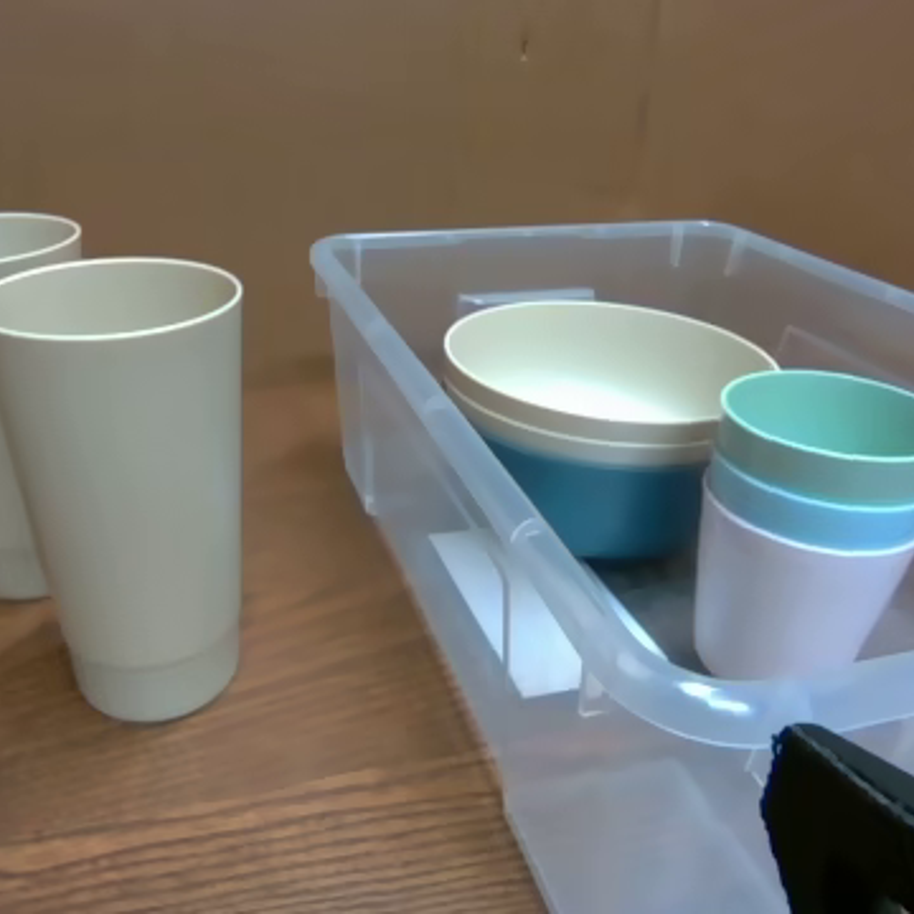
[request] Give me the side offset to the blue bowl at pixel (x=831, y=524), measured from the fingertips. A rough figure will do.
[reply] Right: 16 centimetres.
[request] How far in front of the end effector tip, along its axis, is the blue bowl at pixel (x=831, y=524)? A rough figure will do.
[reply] Roughly 17 centimetres.
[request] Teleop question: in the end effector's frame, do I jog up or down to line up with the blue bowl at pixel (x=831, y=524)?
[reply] Down.
